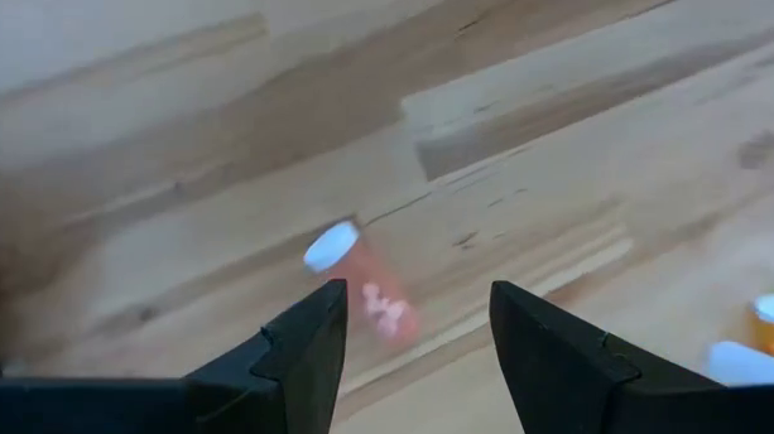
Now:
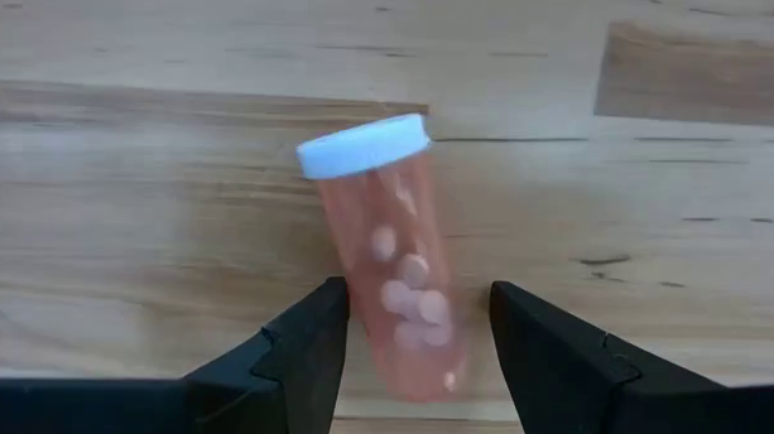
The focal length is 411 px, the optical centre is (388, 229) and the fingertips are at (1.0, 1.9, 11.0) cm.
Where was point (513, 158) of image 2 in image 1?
[402, 216]
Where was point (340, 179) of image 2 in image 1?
[332, 267]
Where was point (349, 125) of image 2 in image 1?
[318, 237]
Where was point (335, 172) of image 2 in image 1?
[327, 265]
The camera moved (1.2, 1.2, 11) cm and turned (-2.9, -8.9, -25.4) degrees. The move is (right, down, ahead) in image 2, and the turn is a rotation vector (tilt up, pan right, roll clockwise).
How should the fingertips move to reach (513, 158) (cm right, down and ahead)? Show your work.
In image 1: (402, 216)
Lens distortion: small
With the camera's turn undone = (402, 216) rotated by (2.9, 8.9, 25.4) degrees = (474, 217)
Shift in y = 217 - 158 = 59 px
Pixels from centre = 217 - 229 = -12 px
Depth = (focal length · move down - pixels from centre · move ahead) / shift = (411 · 1.2 - (-12) · 11) / 59 = (493.2 - (-132)) / 59 = 625.2 / 59 = 10.6 cm
Right of the camera = (x - centre x) · depth / focal length = (513 - 388) · 10.6 / 411 = 3.2 cm
Down from the camera = (y - centre y) · depth / focal length = (158 - 229) · 10.6 / 411 = -1.8 cm
From the fingertips = (right, down, depth) - fingertips = (3.2, -1.8, 10.6) - (1.0, 1.9, 11.0) = (2.2, -3.7, -0.4) cm
If I closed now, would that point be between the fingertips? no
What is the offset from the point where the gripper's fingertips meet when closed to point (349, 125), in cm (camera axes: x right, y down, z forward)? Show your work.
In image 1: (318, 237)
Lens distortion: small
With the camera's turn undone = (318, 237) rotated by (2.9, 8.9, 25.4) degrees = (388, 200)
Shift in y = 200 - 125 = 75 px
Pixels from centre = 200 - 229 = -29 px
Depth = (focal length · move down - pixels from centre · move ahead) / shift = (411 · 1.2 - (-29) · 11) / 75 = (493.2 - (-319)) / 75 = 812.2 / 75 = 10.8 cm
Right of the camera = (x - centre x) · depth / focal length = (349 - 388) · 10.8 / 411 = -1.0 cm
Down from the camera = (y - centre y) · depth / focal length = (125 - 229) · 10.8 / 411 = -2.7 cm
From the fingertips = (right, down, depth) - fingertips = (-1.0, -2.7, 10.8) - (1.0, 1.9, 11.0) = (-2.0, -4.6, -0.2) cm
If I closed now, would that point be between the fingertips? no
